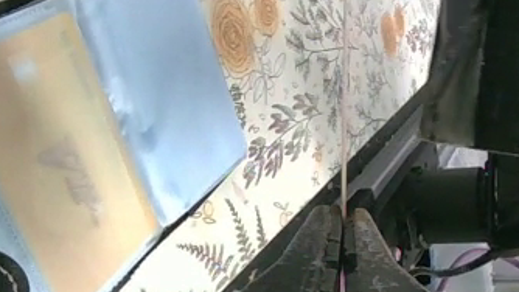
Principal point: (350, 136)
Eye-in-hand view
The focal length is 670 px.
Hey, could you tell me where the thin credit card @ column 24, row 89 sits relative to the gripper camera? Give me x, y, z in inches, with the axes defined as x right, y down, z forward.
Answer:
(-3.9, -0.6, 7.9)
